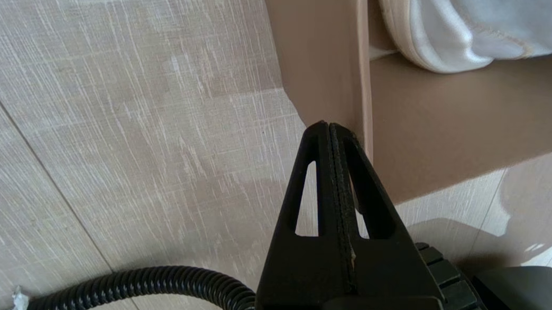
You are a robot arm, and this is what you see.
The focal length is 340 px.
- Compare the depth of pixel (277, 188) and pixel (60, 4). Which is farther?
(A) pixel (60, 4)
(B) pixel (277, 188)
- B
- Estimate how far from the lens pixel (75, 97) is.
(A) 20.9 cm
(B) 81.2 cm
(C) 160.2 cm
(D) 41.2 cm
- A
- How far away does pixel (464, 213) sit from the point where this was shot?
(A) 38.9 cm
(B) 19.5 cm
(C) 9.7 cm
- A
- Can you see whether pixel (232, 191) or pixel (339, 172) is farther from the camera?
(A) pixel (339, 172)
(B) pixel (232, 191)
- B
